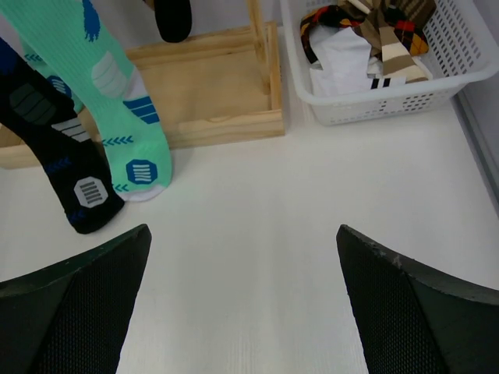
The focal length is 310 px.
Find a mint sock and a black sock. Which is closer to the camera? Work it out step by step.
Mint sock: at (116, 102), depth ≈ 39.8 cm
Black sock: at (70, 183), depth ≈ 48.3 cm
Compare the depths: 39.8 < 48.3
Closer to the camera: mint sock
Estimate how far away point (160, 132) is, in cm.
45.7
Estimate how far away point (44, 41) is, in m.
0.299
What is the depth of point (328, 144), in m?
0.497
